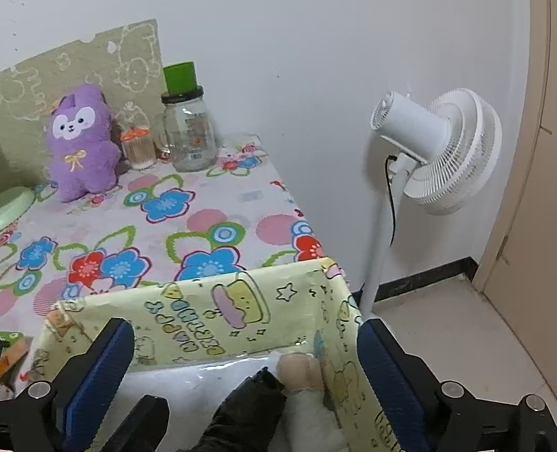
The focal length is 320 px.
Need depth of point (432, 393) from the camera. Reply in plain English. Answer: From the viewpoint of this photo, point (432, 393) is 0.070 m away.
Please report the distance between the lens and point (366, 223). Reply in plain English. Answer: In camera coordinates, point (366, 223) has a depth of 0.920 m.
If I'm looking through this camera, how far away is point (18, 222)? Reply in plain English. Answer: The photo places point (18, 222) at a depth of 0.466 m.
